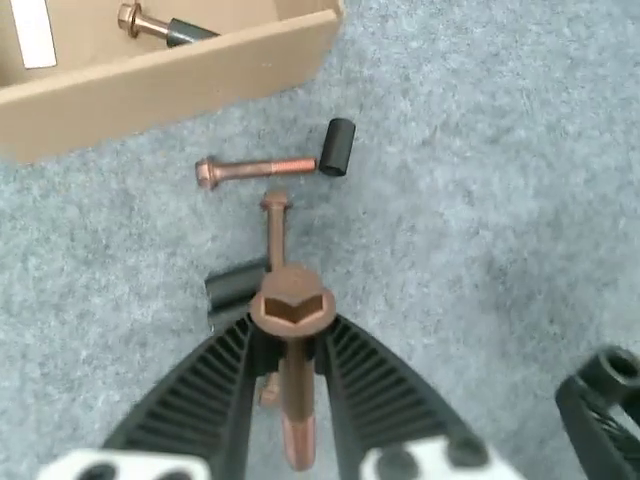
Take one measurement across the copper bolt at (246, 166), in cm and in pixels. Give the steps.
Real span ≈ 6.5 cm
Opposite edges: (196, 175), (298, 158)
Span in the image = √((298 - 196)² + (175 - 158)²) = 103 px
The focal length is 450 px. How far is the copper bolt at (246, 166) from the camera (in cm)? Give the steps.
Depth = focal length × real span / span in the image = 450 × 6.5 / 103 = 28.4 cm
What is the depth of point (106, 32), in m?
0.280
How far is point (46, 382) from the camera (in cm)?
23.8
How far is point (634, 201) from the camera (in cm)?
35.5
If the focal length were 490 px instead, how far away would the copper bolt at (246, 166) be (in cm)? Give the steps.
Depth = focal length × real span / span in the image = 490 × 6.5 / 103 = 30.9 cm
